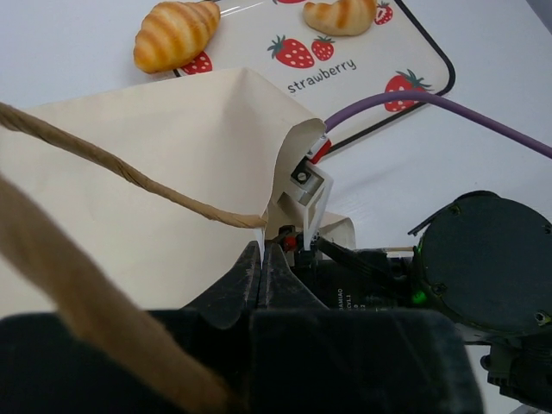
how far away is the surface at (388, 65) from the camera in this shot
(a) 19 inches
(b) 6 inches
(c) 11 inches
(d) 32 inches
(a) 19 inches
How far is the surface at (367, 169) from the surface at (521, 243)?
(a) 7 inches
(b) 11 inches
(b) 11 inches
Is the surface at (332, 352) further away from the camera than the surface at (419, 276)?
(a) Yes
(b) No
(b) No
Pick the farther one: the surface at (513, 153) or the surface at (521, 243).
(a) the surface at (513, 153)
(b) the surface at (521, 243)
(a) the surface at (513, 153)
